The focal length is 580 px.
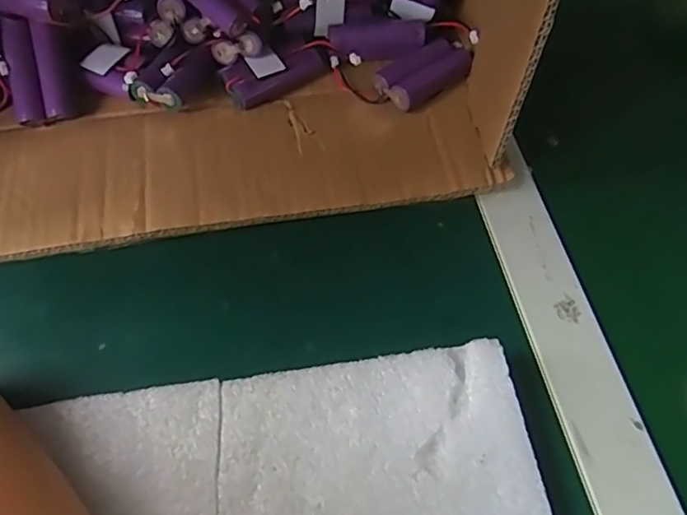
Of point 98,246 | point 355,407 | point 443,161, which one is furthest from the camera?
point 443,161

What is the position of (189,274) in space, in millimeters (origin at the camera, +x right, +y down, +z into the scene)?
(-88, 10, 333)

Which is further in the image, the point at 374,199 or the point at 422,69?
the point at 422,69

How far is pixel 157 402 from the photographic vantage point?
0.280 meters

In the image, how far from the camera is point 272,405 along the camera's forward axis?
279 millimetres

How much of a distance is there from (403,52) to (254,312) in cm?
21.1

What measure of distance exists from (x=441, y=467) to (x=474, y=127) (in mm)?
225

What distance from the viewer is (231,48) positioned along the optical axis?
386mm

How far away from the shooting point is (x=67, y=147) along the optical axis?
0.374 metres

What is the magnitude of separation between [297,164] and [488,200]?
4.76 inches

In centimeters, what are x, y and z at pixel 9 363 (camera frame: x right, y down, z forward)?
(-17.0, 5.4, 29.7)

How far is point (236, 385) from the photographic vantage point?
0.286 metres

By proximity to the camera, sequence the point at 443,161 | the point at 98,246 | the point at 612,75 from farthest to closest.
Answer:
the point at 612,75 → the point at 443,161 → the point at 98,246

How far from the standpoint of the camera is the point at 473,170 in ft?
1.204

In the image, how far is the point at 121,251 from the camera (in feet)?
1.099

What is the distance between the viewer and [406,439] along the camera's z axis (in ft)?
0.885

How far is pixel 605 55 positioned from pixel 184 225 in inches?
19.38

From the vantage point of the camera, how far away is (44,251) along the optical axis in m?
0.334

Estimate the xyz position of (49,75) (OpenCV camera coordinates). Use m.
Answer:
(-0.192, -0.119, 0.381)

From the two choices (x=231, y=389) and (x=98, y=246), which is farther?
(x=98, y=246)

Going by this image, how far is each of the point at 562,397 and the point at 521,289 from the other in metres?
0.065

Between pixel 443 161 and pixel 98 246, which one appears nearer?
pixel 98 246

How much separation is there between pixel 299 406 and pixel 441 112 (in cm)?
22.5
